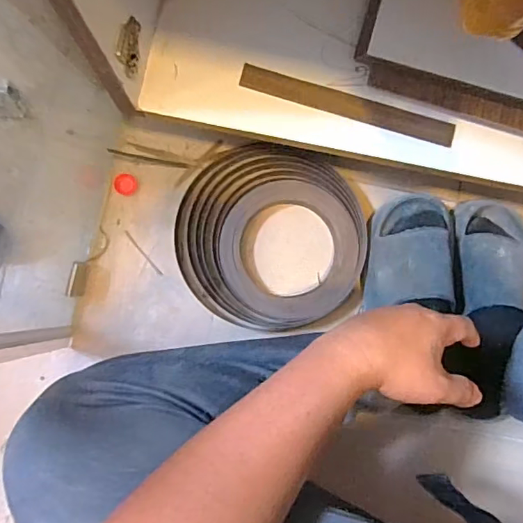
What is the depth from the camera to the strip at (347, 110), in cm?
57.5
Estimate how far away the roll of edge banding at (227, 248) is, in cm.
66.4
